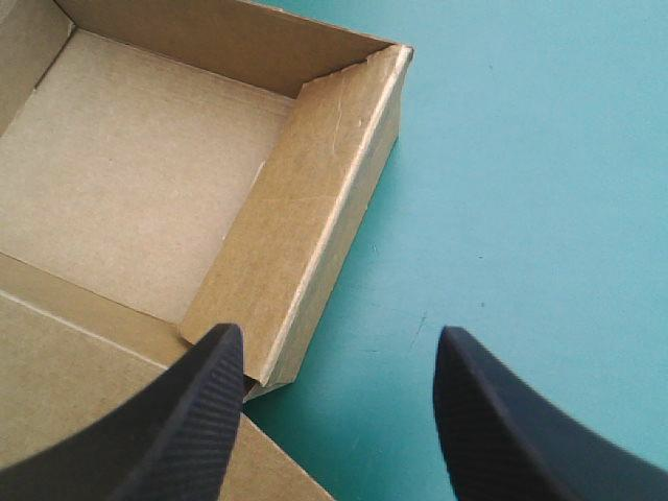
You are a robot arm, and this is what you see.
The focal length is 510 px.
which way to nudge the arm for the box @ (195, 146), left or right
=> Left
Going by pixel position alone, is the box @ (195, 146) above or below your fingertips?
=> Above
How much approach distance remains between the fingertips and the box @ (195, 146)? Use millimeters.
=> 256 millimeters
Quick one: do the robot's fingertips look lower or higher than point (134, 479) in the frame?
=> Higher
